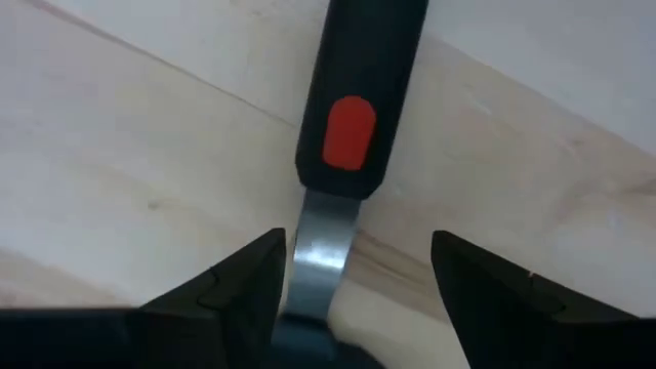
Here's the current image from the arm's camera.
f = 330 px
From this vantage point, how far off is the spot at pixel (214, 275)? 7.3 centimeters
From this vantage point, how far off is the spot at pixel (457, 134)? 11.1 centimeters
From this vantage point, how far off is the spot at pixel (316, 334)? 12.1 centimeters
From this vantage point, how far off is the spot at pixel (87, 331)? 3.5 centimeters
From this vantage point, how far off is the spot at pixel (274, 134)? 11.5 centimeters
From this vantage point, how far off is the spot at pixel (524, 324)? 6.3 centimeters
